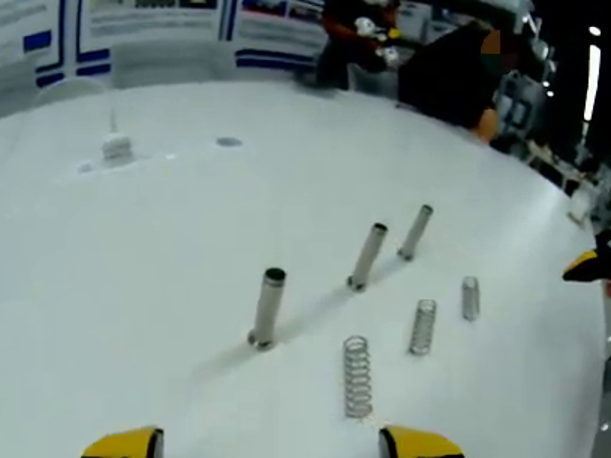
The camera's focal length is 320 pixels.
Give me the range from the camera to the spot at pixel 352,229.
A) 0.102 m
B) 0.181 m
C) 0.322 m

C

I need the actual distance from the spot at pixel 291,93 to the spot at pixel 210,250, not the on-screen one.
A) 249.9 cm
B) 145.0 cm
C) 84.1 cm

C

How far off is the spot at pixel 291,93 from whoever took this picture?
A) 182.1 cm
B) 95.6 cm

B

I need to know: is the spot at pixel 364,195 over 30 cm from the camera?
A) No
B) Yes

B

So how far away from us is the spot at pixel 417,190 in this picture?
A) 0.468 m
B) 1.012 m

A

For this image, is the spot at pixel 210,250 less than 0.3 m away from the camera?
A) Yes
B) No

A

